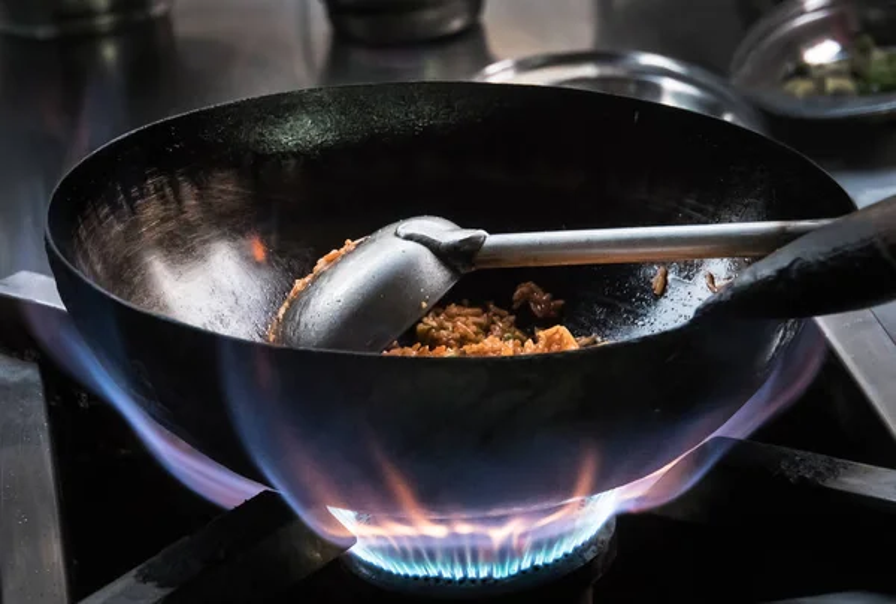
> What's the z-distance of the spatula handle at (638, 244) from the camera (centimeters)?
approximately 70.4 centimeters
